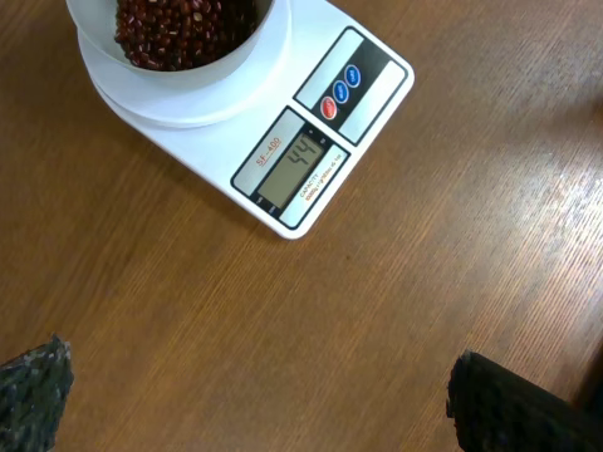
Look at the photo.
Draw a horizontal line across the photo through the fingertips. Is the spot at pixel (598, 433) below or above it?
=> The spot at pixel (598, 433) appears below the fingertips in the photo.
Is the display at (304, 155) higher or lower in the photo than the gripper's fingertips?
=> The display at (304, 155) is higher in the photo.
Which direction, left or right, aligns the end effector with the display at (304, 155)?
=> Right, that's it.
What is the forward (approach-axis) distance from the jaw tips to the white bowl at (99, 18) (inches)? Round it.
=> 8 inches along the approach axis.
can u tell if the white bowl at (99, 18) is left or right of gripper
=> Confirmed: left.
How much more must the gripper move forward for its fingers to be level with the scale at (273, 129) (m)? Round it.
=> 0.21 metres forward.
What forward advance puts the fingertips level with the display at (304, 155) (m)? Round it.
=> Roughly 0.20 metres.
